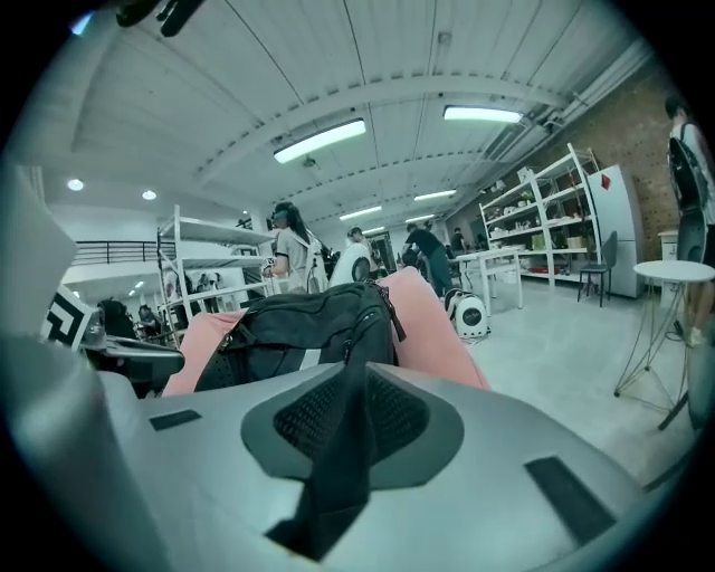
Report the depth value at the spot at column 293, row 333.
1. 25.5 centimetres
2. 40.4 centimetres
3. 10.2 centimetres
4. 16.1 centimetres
1. 25.5 centimetres
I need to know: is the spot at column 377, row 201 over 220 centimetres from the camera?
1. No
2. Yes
2. Yes
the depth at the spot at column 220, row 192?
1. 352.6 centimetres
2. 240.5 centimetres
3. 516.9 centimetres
2. 240.5 centimetres
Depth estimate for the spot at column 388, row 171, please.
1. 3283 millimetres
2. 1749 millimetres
1. 3283 millimetres
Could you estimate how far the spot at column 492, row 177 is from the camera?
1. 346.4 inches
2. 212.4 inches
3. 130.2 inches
3. 130.2 inches
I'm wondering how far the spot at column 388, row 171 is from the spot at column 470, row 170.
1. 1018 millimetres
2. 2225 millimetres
2. 2225 millimetres
